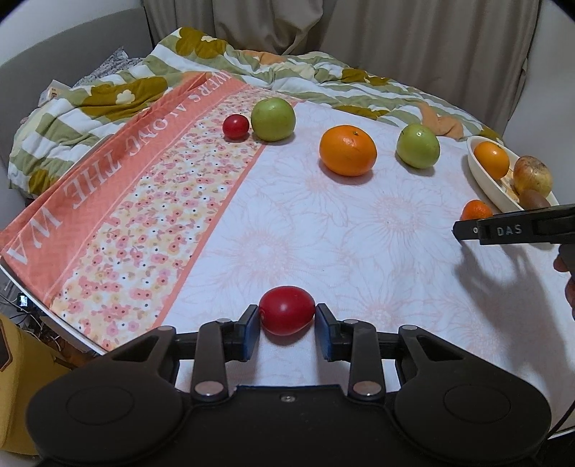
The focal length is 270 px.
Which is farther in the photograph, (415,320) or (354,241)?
(354,241)

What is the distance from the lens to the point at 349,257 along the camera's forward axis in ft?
0.682

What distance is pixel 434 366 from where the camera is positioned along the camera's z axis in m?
0.067

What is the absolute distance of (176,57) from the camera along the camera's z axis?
32.93 inches

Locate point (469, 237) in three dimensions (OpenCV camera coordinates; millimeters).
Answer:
(156, -11, 194)

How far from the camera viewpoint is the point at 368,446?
0.138 ft

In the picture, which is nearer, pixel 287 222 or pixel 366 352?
pixel 366 352

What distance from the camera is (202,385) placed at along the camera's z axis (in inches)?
2.47

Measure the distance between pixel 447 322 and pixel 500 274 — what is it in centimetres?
10.1

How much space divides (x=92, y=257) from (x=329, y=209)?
0.711ft

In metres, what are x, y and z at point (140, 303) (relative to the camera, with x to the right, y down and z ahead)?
(-0.106, 0.038, 0.170)

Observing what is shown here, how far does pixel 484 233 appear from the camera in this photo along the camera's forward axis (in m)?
0.163

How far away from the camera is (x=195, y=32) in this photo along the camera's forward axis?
2.756 ft

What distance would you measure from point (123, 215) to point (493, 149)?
17.94 inches

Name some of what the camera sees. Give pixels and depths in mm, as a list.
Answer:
- red tomato (286, 310): 143 mm

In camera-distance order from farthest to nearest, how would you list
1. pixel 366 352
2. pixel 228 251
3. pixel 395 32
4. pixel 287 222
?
pixel 395 32 > pixel 287 222 > pixel 228 251 > pixel 366 352

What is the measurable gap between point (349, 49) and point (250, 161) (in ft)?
4.406

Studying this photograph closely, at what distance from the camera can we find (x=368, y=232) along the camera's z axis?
22.4 cm
